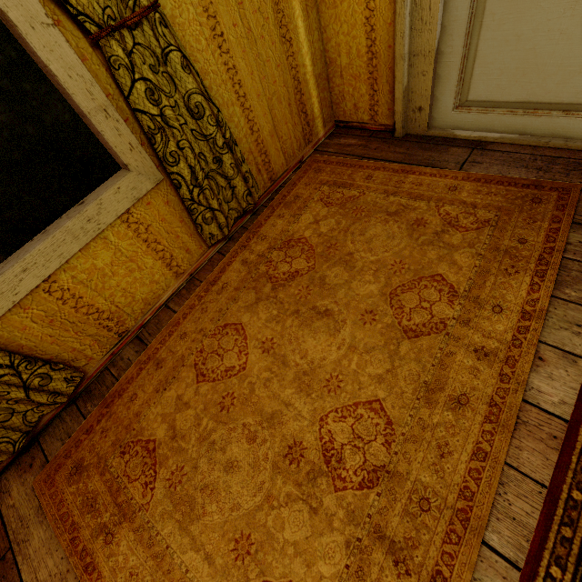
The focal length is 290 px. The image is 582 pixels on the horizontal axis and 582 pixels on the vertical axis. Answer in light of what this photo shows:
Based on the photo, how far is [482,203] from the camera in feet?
5.23

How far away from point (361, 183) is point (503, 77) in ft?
3.01

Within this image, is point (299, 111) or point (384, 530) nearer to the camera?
point (384, 530)

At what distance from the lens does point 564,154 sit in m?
1.65

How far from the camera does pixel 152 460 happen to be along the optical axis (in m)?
1.29

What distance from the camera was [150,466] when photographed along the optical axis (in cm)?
128

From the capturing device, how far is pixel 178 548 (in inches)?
42.5

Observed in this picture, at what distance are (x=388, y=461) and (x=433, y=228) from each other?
3.85 ft

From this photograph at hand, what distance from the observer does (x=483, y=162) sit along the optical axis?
179cm

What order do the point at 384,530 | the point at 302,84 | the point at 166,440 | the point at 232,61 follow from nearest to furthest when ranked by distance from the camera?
the point at 384,530 < the point at 166,440 < the point at 232,61 < the point at 302,84

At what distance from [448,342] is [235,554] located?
1138 mm

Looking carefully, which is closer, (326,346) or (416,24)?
(326,346)

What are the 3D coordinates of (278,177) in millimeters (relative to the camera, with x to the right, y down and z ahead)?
(-92, -853, 2191)

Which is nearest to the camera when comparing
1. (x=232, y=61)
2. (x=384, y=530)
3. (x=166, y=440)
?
(x=384, y=530)

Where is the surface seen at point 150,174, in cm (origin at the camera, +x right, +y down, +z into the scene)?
(-70, -59, 146)

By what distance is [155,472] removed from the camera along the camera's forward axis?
4.13 ft

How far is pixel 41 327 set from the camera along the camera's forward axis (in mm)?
1361

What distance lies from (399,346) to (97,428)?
4.99ft

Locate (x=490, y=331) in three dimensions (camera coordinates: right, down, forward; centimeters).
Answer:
(83, 17, 121)

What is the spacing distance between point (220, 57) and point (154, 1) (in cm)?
42

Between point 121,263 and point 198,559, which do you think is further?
point 121,263

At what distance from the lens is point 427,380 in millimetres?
1171

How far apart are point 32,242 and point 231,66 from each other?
133 cm
